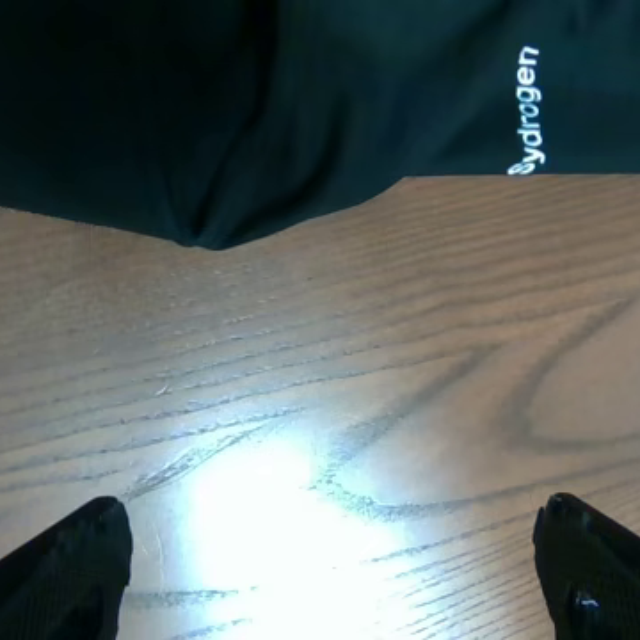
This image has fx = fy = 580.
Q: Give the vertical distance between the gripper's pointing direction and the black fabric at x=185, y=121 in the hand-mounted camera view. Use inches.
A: I'd say 1.8 inches up.
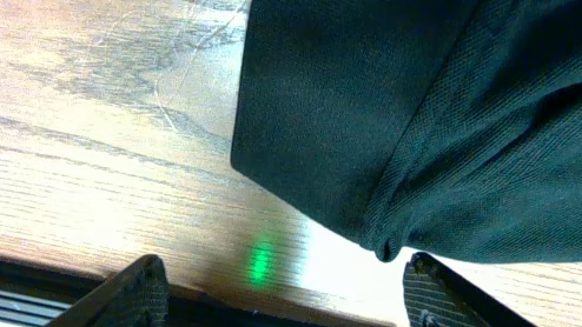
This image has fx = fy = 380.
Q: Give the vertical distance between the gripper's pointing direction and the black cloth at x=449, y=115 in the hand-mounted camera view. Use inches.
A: I'd say 1.1 inches up.
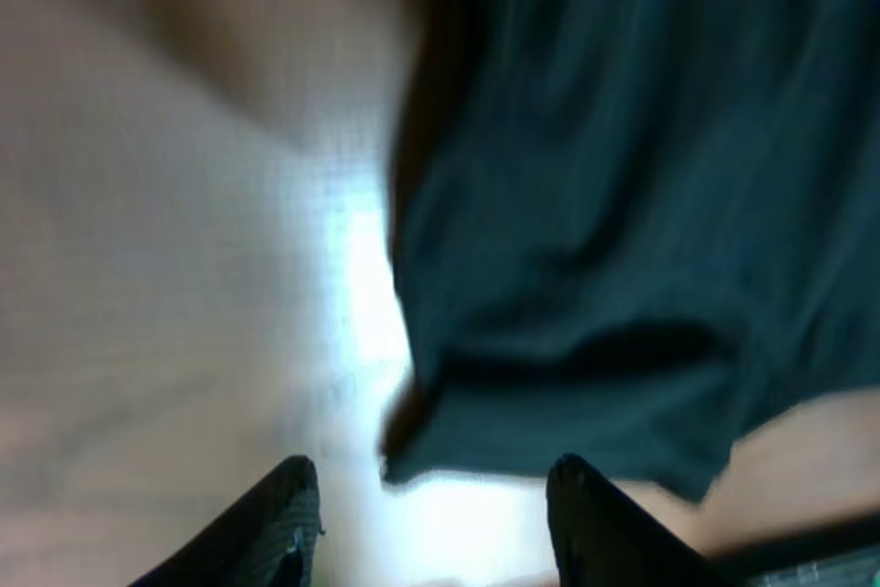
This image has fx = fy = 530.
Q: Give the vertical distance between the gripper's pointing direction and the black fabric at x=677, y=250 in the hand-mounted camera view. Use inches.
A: I'd say 0.2 inches up.
